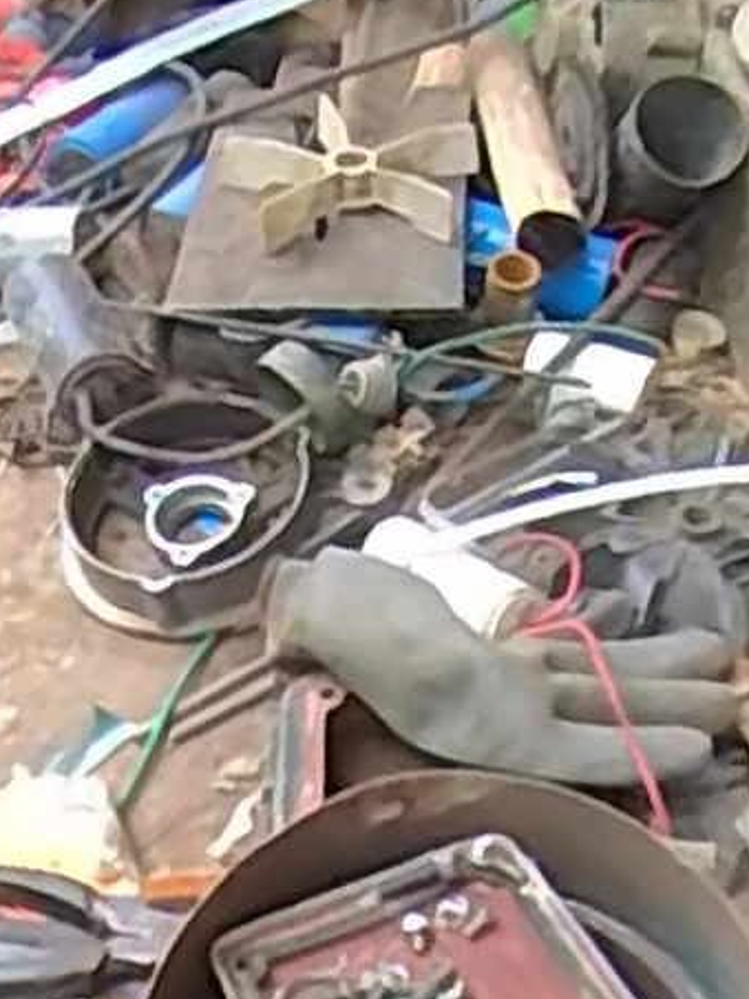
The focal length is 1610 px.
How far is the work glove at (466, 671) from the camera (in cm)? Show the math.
Opposite edges: (264, 611), (738, 720)
True span ≈ 18.9 cm
Apparent span = √((738 - 264)² + (720 - 611)²) = 486 px
Depth = focal length × true span / apparent span = 1610 × 18.9 / 486 = 62.6 cm
